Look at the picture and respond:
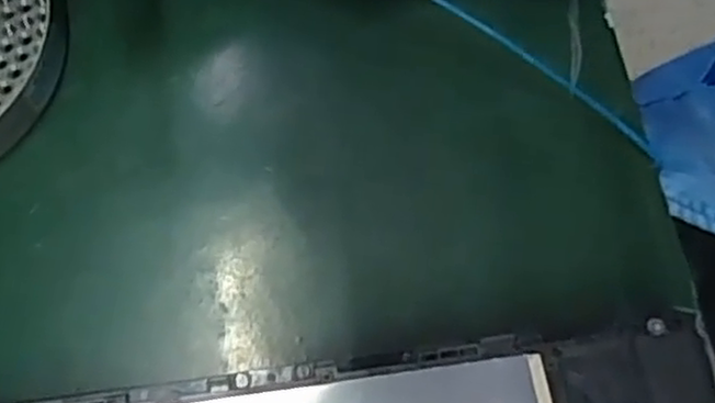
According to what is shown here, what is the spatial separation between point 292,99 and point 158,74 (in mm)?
51

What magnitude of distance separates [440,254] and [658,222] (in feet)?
0.24

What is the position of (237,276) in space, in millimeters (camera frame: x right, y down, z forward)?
(-41, 26, 259)

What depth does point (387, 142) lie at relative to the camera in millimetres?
278

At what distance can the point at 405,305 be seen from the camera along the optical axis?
260 millimetres

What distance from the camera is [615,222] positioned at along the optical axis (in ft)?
0.88

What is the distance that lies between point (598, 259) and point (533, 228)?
0.02 m

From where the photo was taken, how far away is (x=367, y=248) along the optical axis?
268mm

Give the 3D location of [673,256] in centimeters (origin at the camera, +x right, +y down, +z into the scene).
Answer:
(10.3, 1.8, 26.6)

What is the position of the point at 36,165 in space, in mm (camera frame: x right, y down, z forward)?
(-115, -13, 263)

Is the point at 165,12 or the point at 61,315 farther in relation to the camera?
the point at 165,12

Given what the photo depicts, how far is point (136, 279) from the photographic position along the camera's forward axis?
0.844 feet

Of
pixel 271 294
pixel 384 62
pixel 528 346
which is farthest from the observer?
pixel 384 62

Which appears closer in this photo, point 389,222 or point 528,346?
point 528,346

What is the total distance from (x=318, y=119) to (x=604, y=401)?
131mm

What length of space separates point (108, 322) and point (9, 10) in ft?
0.40

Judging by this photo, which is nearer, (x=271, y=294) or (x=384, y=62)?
(x=271, y=294)

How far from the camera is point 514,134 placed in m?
0.28

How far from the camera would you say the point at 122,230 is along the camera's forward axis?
26.2cm

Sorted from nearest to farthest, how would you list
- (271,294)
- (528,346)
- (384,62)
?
(528,346) → (271,294) → (384,62)

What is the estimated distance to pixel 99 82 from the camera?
0.889ft

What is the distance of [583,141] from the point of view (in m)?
0.27
